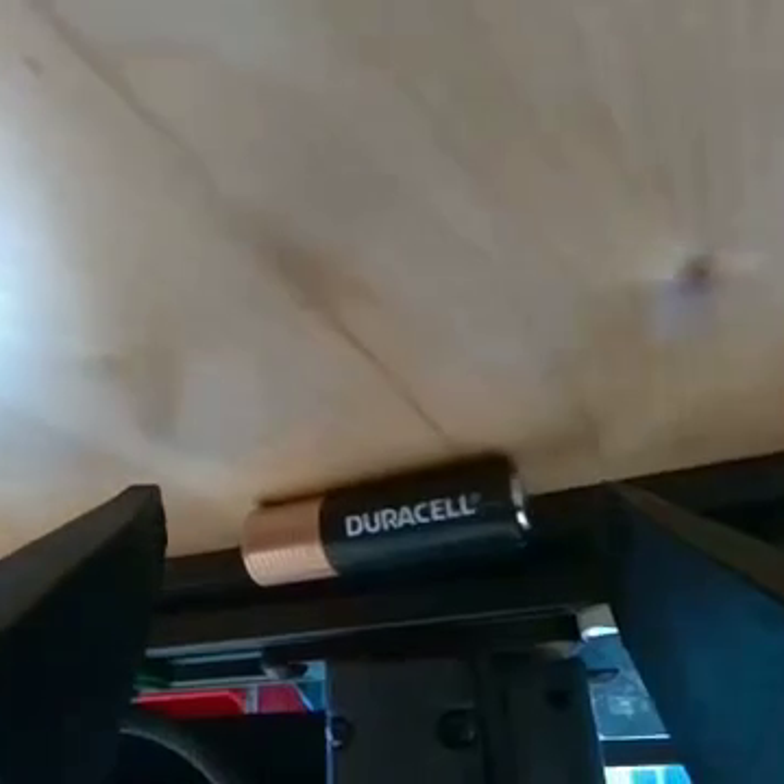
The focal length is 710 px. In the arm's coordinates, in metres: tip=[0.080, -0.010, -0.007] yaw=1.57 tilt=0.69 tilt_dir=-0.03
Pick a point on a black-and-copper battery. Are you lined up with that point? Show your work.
Black-and-copper battery: pixel (386, 523)
Spot straight below the gripper: (388, 460)
Error right in the picture ≈ 0.000 m
Error up in the picture ≈ -0.010 m
Picture right, in the arm's axes = (cos(yaw), sin(yaw)) = (cos(1.57), sin(1.57)) = (0.001, 1.000)
Picture up, in the arm's axes = (-sin(yaw), cos(yaw)) = (-1.000, 0.001)
Move = error right * picture right + error up * picture up = 0.000 * (0.001, 1.000) + (-0.010) * (-1.000, 0.001) = (0.010, 0.000) m
Goal = tip + move = (0.080, -0.010) + (0.010, 0.000) = (0.090, -0.010) m
Distance to move = sqrt(0.010^2 + 0.000^2) = 0.010 m
Lined up (within 0.02 m)? 0.010 < 0.02, so yes
